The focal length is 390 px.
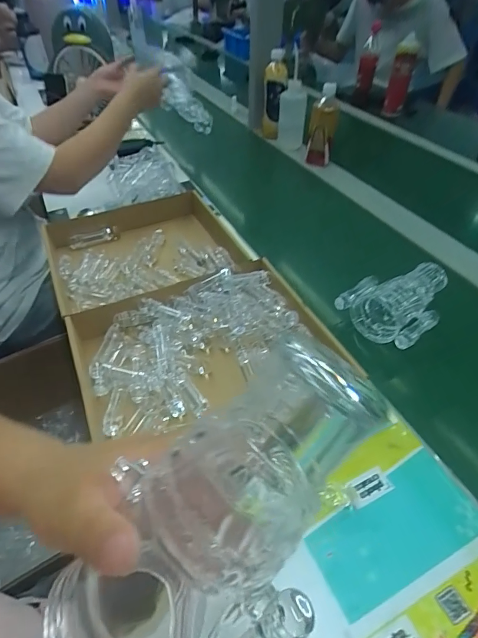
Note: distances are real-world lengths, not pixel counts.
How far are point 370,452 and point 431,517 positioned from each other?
0.275 feet

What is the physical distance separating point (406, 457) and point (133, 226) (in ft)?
2.060

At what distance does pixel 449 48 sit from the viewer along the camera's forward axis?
5.042 ft

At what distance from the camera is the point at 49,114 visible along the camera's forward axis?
98.7 cm

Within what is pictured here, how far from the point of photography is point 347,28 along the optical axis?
1.767 metres

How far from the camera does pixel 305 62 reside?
5.130 feet

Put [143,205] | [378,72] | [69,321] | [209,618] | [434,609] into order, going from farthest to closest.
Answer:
[378,72] > [143,205] > [69,321] > [434,609] > [209,618]

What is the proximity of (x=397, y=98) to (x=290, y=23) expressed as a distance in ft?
2.177

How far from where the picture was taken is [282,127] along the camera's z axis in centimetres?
108.9

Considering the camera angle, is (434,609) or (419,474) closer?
(434,609)

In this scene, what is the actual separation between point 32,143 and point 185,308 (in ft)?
1.346

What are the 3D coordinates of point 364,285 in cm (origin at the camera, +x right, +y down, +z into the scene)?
(20.1, -5.3, 61.4)

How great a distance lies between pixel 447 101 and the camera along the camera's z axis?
1.632 metres

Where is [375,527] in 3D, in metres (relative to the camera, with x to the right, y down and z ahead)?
(0.141, 0.216, 0.399)

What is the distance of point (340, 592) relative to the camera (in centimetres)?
36.1

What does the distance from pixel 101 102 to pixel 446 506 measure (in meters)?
1.058

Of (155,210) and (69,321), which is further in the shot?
(155,210)

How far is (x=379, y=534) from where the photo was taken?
39.5 centimetres

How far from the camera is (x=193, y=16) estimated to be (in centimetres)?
226.5

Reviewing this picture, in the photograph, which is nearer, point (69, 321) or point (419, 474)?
point (419, 474)

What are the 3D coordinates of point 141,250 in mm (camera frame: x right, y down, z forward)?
(-176, -124, 699)

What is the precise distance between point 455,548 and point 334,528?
4.65 inches

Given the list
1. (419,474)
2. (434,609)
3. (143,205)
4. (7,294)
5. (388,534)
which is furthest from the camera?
(7,294)
